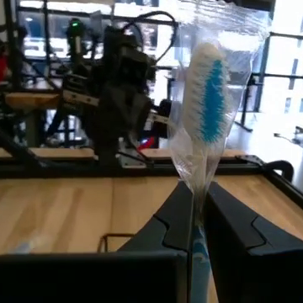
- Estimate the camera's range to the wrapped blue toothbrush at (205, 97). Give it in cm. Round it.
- Estimated at 9 cm.
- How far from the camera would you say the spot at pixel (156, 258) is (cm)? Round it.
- It's 3 cm away.
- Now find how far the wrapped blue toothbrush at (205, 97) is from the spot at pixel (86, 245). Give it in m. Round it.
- Close to 0.34 m.
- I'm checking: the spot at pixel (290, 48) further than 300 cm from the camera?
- yes
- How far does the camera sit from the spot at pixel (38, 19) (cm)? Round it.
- The depth is 333 cm.
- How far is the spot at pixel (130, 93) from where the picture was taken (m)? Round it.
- Around 0.40 m.
